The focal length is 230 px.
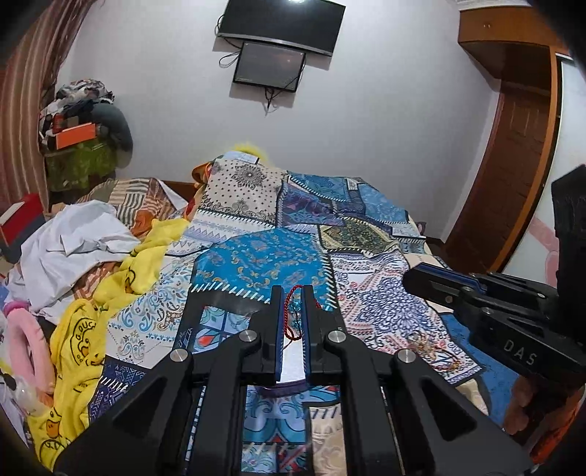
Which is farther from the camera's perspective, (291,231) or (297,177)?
(297,177)

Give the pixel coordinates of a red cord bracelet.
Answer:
(291,315)

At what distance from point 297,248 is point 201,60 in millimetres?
1414

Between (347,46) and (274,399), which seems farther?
(347,46)

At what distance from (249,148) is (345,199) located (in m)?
0.88

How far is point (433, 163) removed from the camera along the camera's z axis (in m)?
1.63

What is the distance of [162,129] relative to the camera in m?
1.22

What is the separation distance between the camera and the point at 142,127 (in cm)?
117.3

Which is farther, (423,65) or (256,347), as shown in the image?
(423,65)

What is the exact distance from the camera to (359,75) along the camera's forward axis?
47.46 inches

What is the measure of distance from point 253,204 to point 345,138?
1.14 meters

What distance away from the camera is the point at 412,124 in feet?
4.69

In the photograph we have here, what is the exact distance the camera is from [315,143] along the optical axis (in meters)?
1.46

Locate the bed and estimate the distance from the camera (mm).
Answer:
(256, 256), 374 mm

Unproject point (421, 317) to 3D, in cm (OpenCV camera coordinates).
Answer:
(19.0, 12.1, 28.1)

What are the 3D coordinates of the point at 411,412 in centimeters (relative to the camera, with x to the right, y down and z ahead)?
(3.3, 5.0, 4.2)

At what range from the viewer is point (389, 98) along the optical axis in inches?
51.52

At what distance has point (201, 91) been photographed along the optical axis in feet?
3.75
